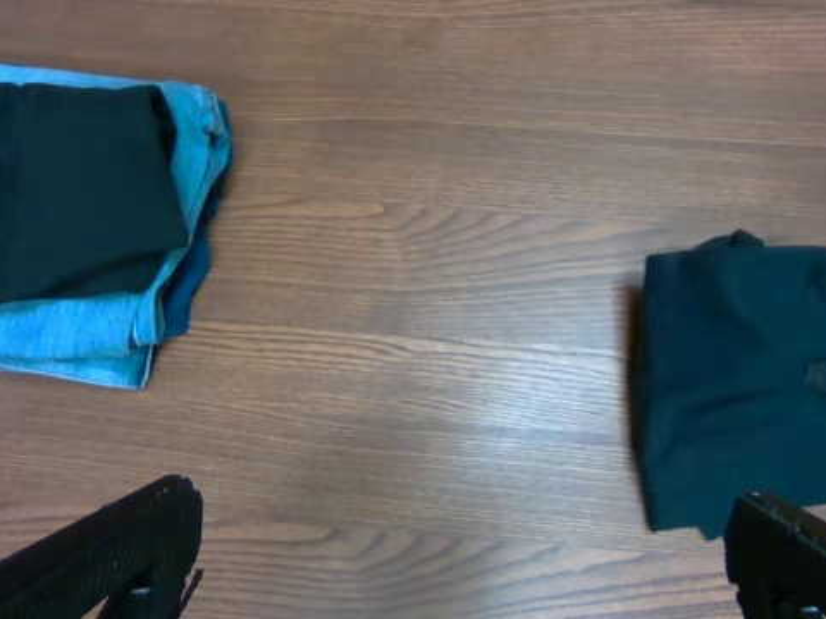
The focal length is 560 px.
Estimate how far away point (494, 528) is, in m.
0.45
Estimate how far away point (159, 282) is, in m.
0.43
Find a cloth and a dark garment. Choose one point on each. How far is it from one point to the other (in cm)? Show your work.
Cloth: pixel (28, 336), depth ≈ 42.1 cm
Dark garment: pixel (50, 217), depth ≈ 39.5 cm
Gap in the image plane ≈ 9.3 cm
Depth gap = 42.1 − 39.5 = 2.6 cm
Distance = √(gap in the image plane² + depth gap²) = √(9.3² + 2.6²) = 9.7 cm
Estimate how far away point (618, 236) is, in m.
0.51
